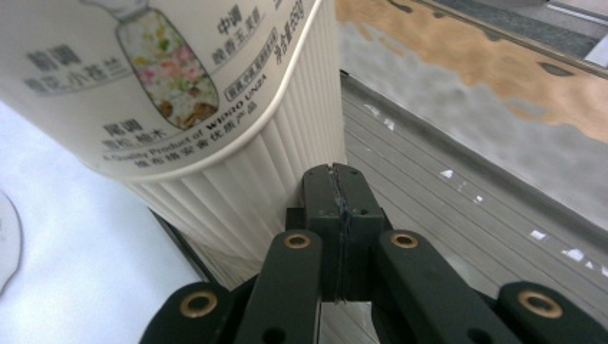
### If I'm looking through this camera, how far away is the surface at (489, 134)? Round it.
about 17 centimetres

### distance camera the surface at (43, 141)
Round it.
about 24 centimetres

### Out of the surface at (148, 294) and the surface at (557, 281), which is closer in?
the surface at (557, 281)

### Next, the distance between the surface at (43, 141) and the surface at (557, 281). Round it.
about 35 centimetres

